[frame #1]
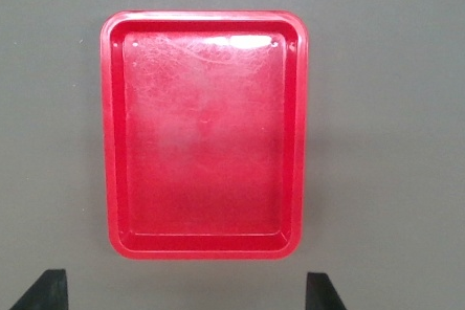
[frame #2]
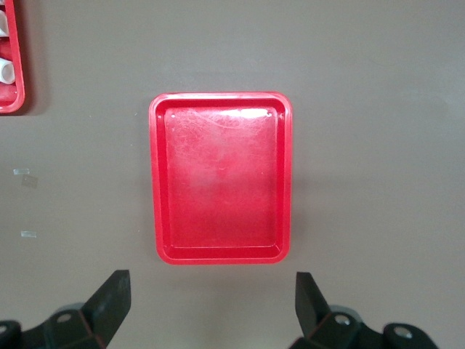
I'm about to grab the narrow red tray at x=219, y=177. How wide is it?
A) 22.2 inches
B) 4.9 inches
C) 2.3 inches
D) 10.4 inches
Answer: D)
